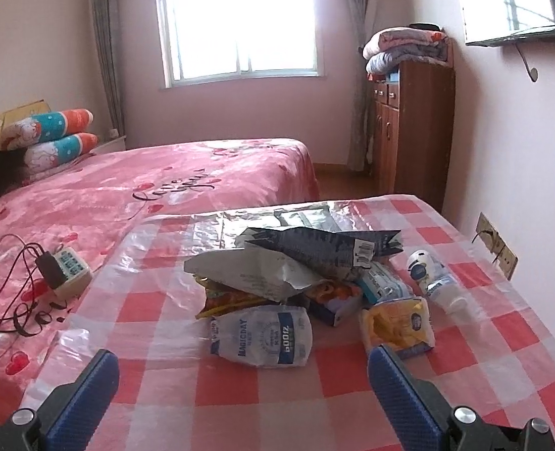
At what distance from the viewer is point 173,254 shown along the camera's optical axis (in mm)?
444

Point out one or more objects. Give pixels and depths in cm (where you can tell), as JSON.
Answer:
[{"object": "wooden cabinet", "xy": [413, 131], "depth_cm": 142.7}, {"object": "crumpled grey wrapper", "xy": [248, 274], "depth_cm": 28.7}, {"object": "yellow snack bag", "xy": [399, 331], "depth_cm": 26.4}, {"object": "dark foil bag", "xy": [322, 245], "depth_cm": 29.9}, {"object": "flat clear-plastic pack", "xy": [298, 218]}, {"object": "pink bed", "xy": [120, 197], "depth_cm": 98.6}]

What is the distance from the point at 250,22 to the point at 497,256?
2549 mm

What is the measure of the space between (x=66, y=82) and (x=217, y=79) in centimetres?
144.8

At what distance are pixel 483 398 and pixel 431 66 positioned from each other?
1.530m

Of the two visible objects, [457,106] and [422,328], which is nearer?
[422,328]

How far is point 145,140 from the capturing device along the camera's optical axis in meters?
2.831

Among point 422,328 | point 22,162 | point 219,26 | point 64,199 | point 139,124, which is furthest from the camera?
point 139,124

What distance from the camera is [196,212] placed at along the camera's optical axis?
79.0 centimetres

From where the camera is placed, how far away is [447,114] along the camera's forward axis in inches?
53.13

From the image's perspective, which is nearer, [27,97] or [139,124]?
[27,97]

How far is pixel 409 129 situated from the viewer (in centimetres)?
142.8

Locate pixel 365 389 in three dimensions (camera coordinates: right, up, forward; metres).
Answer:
(0.079, -0.137, 0.232)

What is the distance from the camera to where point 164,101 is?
265.5 centimetres

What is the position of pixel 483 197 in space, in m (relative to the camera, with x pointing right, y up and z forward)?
(0.851, 0.140, 1.070)

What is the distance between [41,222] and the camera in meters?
0.893

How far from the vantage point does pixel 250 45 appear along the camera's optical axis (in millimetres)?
2427

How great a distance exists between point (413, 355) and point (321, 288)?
121mm
